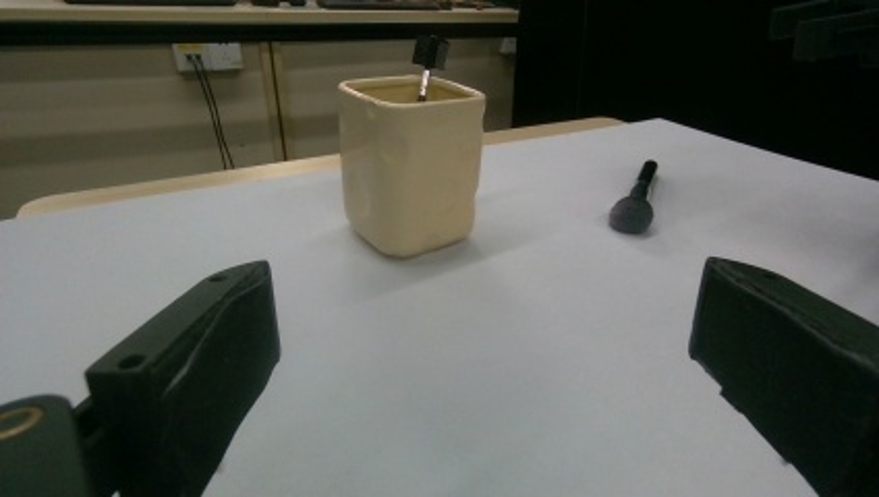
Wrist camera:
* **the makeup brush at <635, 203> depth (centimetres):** 36.5
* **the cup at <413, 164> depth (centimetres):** 27.9
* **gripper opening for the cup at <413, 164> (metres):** 0.093
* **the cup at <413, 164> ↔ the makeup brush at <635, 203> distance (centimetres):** 19.6
